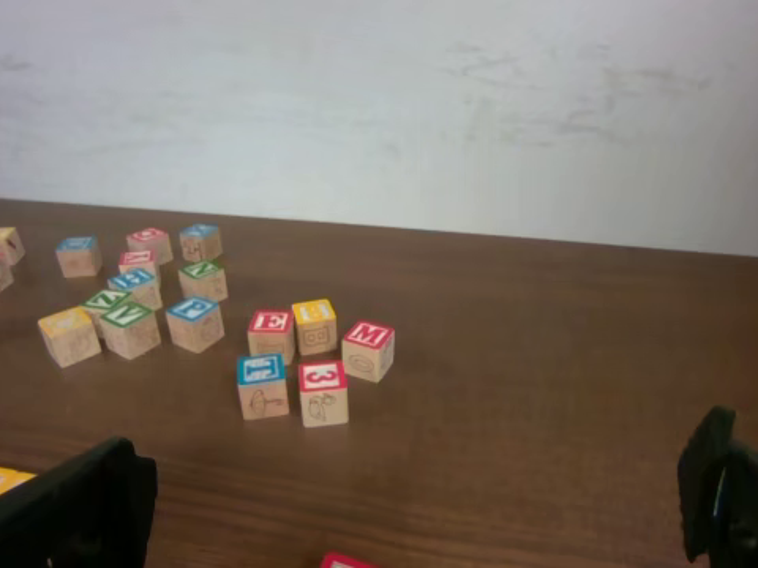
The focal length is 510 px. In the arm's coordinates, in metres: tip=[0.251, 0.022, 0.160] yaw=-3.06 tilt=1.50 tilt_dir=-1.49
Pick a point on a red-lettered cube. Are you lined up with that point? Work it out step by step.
Red-lettered cube: pixel (270, 330)
Going straight down, the gripper lands: below the image
Offset right in the image ≈ -0.090 m
Offset up in the image ≈ 0.255 m
Image right, in the arm's axes = (cos(yaw), sin(yaw)) = (cos(-3.06), sin(-3.06)) = (-0.997, -0.082)
Image up, in the arm's axes = (-sin(yaw), cos(yaw)) = (0.082, -0.997)
Move = offset right · image right + offset up · image up = -0.090 · (-0.997, -0.082) + 0.255 · (0.082, -0.997) = (0.111, -0.247) m
Target = tip + move = (0.251, 0.022) + (0.111, -0.247) = (0.362, -0.225) m
Distance to move = √(0.111² + (-0.247)²) = 0.271 m
Lined up (within 0.02 m)? 0.271 ≥ 0.02, so no
